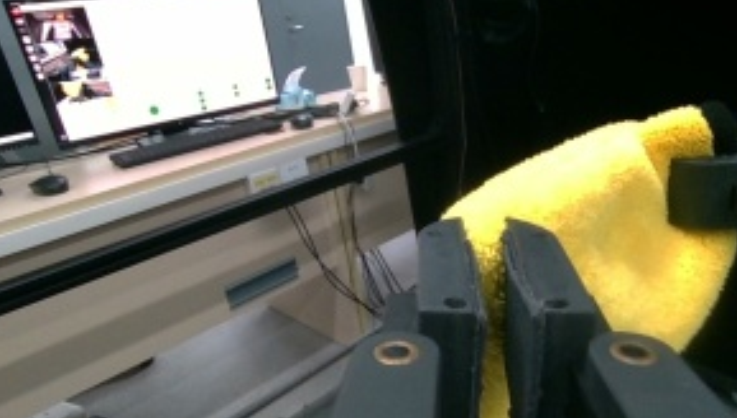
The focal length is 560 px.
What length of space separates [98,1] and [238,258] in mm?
727

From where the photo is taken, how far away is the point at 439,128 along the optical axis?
1.387 metres

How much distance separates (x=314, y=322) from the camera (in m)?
1.953

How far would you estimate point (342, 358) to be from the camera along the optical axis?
1783mm

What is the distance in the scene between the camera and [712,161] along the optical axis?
16.9 centimetres

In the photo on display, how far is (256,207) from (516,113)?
72.0 centimetres

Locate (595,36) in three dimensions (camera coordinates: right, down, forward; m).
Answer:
(0.503, -0.382, 1.196)

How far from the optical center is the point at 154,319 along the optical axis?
53.49 inches

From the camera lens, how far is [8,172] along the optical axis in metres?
1.496

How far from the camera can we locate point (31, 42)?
1.421m

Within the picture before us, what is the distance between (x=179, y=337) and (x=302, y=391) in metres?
0.435

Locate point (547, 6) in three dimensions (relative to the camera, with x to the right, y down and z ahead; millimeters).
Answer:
(413, -467, 1258)

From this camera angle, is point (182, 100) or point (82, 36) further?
point (182, 100)

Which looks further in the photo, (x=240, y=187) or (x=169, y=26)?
(x=169, y=26)

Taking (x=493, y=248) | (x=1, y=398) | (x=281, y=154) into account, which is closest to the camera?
(x=493, y=248)

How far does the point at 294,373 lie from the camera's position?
5.713ft

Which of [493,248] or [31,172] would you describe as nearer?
[493,248]

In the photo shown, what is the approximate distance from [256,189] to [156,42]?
1.677ft

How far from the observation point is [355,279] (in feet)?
5.611

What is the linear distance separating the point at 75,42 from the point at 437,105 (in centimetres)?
91.0

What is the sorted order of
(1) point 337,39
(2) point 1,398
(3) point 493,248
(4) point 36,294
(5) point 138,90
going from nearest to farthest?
(3) point 493,248, (4) point 36,294, (2) point 1,398, (5) point 138,90, (1) point 337,39

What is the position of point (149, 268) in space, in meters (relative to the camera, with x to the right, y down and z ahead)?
(-0.502, 0.140, 1.332)

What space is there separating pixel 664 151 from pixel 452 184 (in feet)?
4.128
